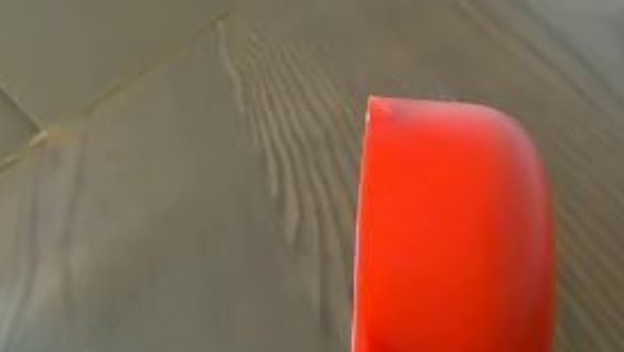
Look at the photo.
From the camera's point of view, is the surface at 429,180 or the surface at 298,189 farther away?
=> the surface at 298,189
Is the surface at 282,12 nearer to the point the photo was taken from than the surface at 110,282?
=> no
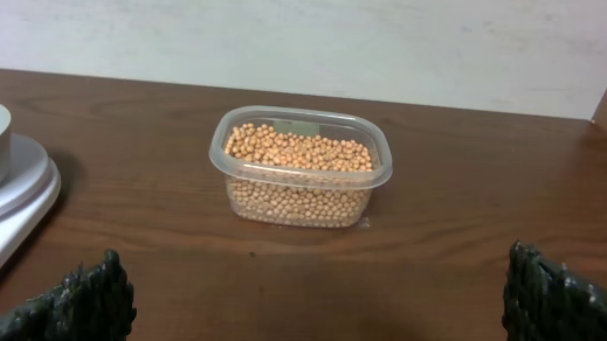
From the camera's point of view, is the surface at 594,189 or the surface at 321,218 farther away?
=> the surface at 594,189
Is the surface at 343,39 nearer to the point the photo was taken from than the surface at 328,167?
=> no
